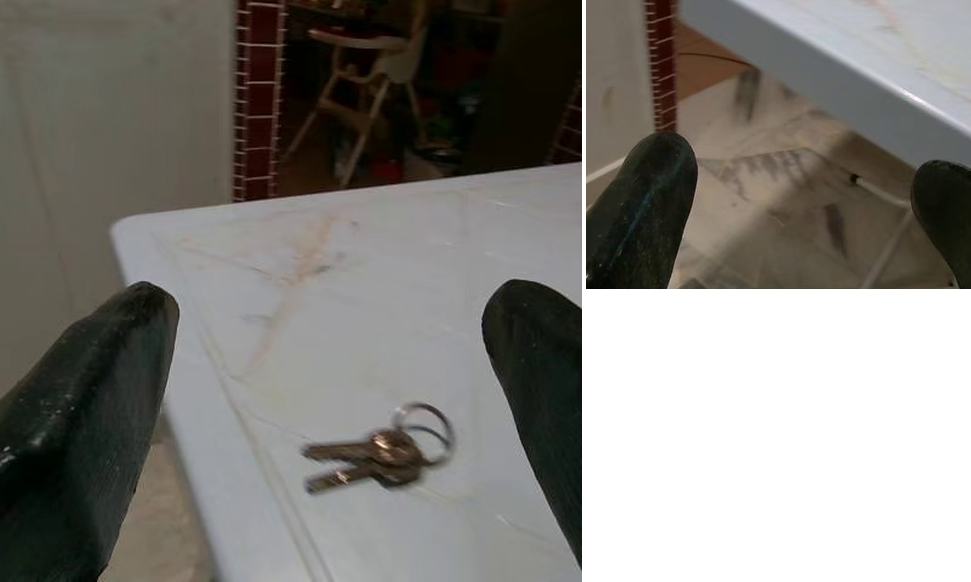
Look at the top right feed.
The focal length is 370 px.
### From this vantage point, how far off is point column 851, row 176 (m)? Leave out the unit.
1.061

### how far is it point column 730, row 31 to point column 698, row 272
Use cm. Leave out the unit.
70.1

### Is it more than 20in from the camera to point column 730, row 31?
No

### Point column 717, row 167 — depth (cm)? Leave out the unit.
102.1

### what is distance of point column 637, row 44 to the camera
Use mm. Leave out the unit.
761

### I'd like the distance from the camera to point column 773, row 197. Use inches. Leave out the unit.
38.6

